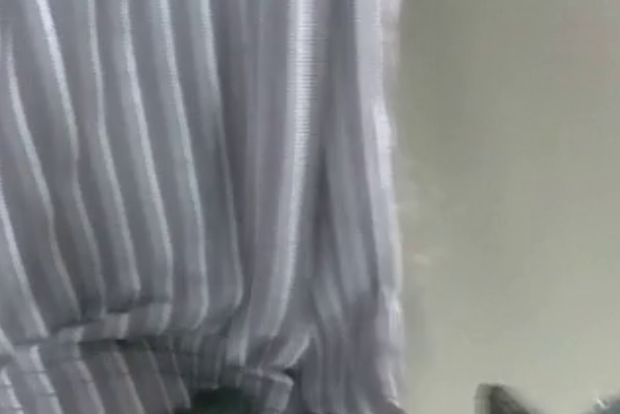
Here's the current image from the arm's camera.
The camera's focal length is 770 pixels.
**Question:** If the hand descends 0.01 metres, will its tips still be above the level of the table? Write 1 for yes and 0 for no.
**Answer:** 1

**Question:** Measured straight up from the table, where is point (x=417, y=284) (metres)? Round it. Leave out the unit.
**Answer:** 0.00

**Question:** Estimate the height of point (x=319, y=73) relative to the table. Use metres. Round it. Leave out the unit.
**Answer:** 0.02

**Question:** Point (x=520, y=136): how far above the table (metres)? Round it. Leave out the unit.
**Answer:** 0.00

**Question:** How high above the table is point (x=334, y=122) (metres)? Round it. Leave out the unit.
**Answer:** 0.02

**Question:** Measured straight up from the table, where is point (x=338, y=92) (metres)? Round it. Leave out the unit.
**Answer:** 0.02

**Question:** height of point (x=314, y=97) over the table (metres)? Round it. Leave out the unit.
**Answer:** 0.02

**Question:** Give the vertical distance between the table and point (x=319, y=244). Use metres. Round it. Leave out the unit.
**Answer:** 0.02

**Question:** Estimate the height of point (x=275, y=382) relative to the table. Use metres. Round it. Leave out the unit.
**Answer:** 0.02

